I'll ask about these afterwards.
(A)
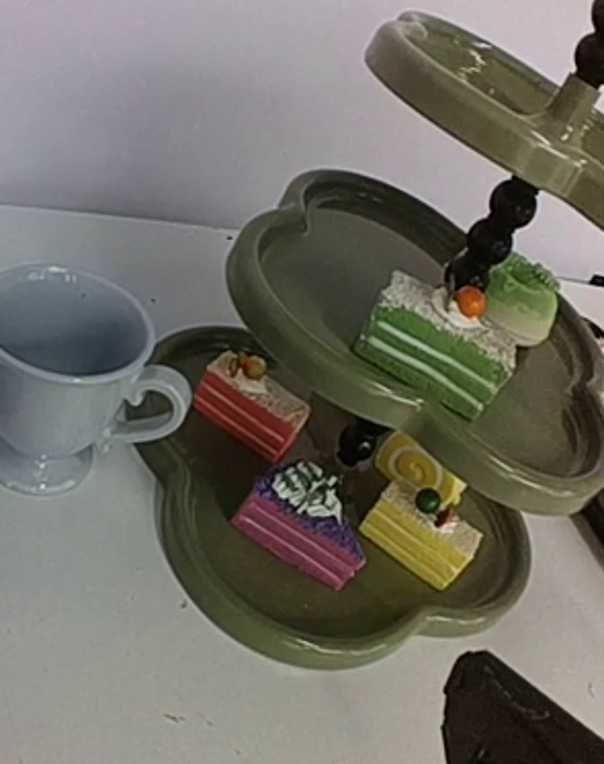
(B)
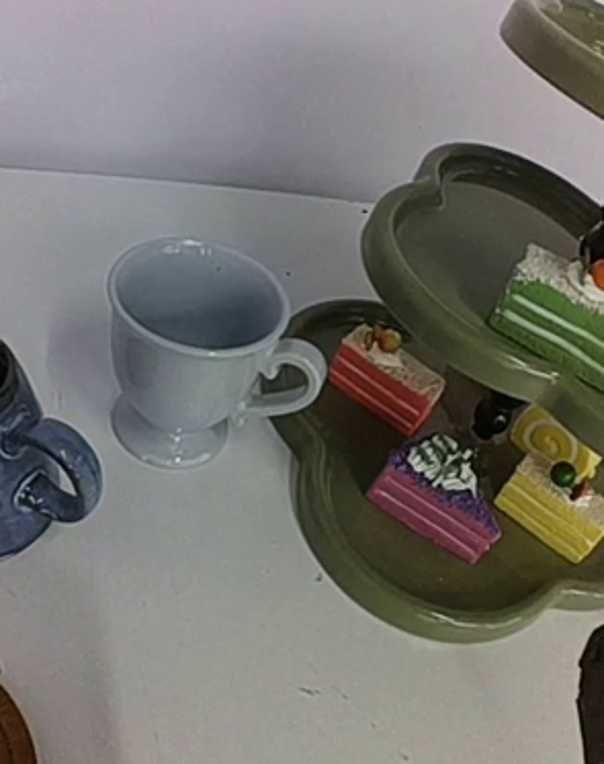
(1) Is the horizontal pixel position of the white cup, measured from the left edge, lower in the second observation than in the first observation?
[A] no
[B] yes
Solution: A
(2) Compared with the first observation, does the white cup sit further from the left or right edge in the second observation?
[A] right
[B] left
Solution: B
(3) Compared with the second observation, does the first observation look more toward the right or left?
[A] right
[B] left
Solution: A
